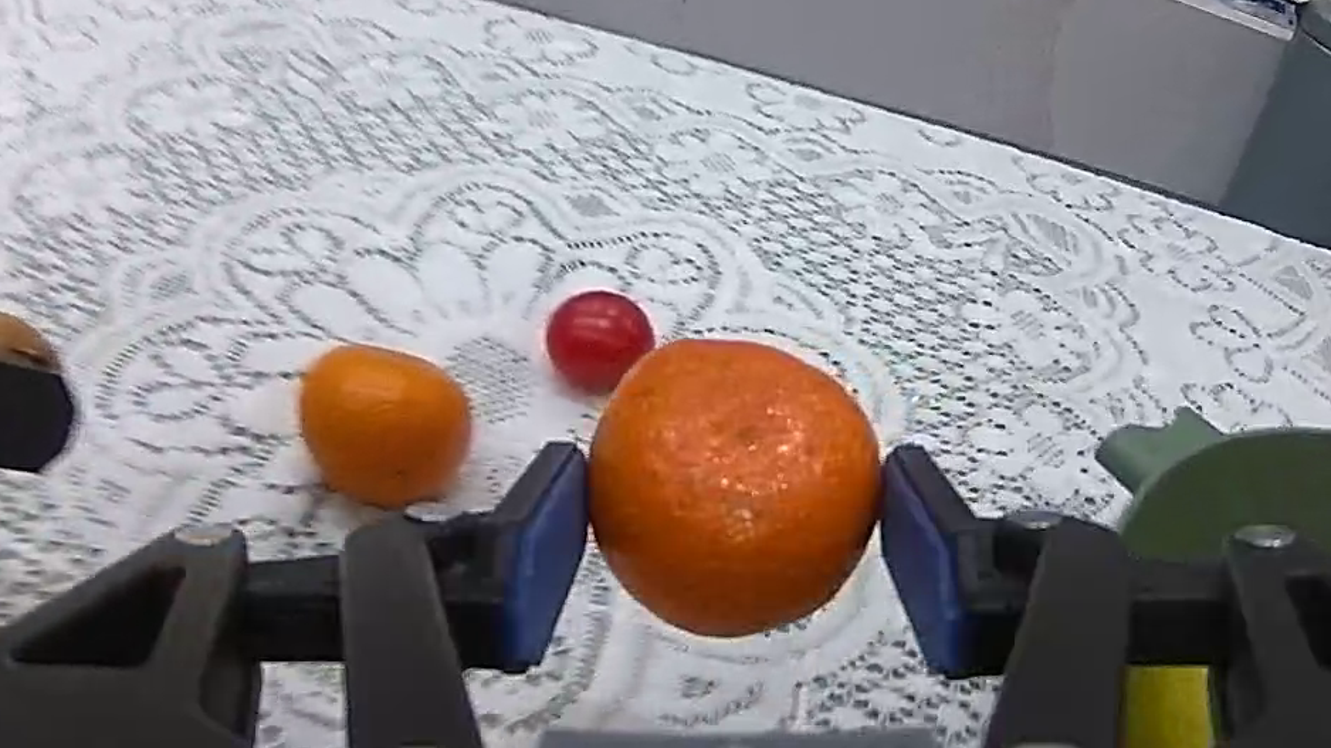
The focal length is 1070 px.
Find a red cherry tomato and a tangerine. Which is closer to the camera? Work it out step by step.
Red cherry tomato: pixel (599, 334), depth ≈ 30.8 cm
Tangerine: pixel (734, 467), depth ≈ 13.9 cm
Depths: 13.9 < 30.8
Closer to the camera: tangerine
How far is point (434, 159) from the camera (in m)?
0.414
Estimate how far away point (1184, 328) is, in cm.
43.0
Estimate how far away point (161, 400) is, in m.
0.268
